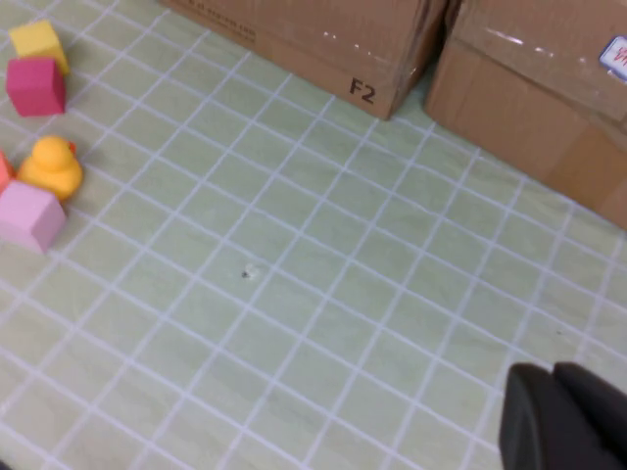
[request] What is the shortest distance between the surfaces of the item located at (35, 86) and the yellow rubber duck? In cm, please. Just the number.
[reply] 5.7
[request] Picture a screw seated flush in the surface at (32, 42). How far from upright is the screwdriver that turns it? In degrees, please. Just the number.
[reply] 1
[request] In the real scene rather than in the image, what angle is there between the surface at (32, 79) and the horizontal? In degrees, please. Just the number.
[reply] 6
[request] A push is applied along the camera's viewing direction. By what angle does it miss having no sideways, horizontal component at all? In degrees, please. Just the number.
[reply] 31
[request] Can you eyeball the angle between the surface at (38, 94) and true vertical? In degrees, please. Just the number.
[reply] 1
